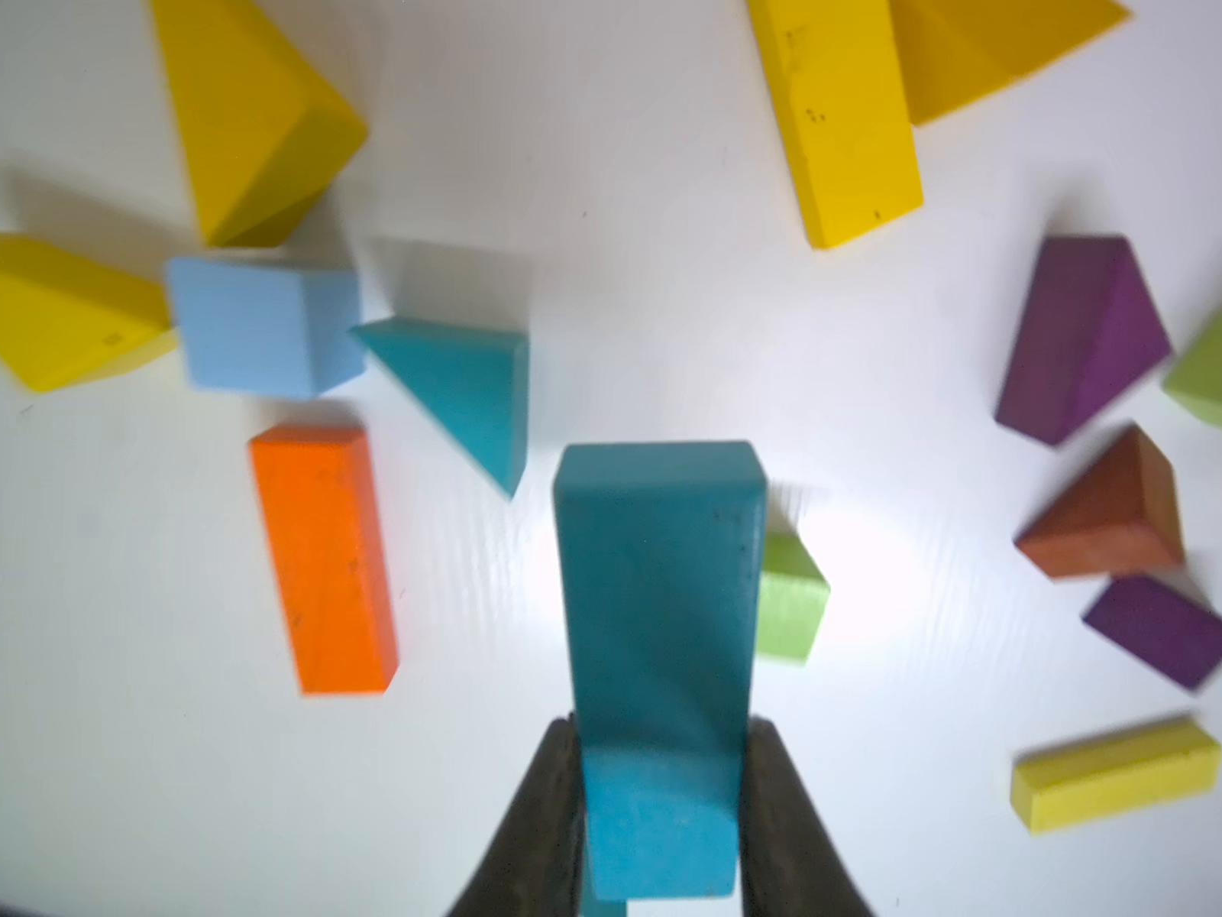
How much does the orange bar at pixel (315,475) measure along its longest side, in centimetres? Just the number. -> 8.9
the pale-blue cube at pixel (263,319) or the orange bar at pixel (315,475) nearer to camera -> pale-blue cube
